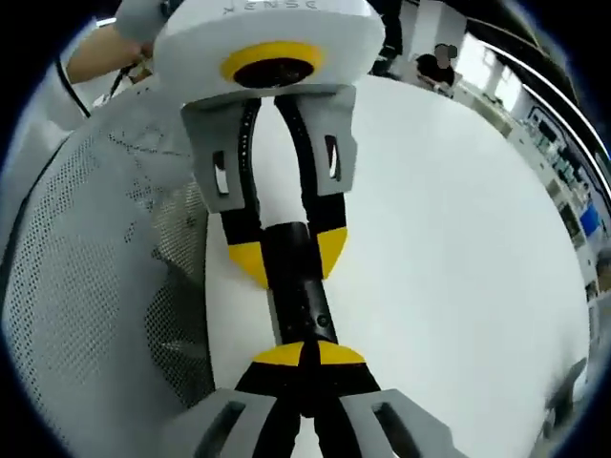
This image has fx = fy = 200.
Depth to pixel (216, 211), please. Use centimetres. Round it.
12

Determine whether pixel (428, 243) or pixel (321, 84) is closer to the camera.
pixel (321, 84)

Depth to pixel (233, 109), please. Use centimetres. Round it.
8

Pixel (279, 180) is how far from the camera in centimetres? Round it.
22

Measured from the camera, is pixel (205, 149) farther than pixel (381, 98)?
nope

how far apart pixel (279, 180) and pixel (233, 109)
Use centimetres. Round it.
13

